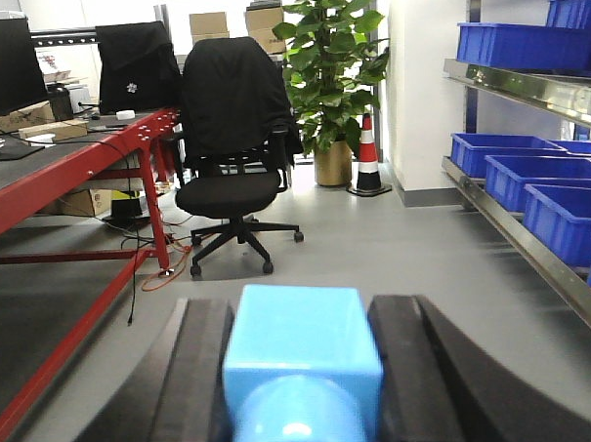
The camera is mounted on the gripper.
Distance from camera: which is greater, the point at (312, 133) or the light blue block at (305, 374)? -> the point at (312, 133)
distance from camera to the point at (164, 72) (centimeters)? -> 234.4 cm
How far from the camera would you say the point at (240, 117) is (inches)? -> 98.3 in
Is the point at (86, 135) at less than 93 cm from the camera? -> no
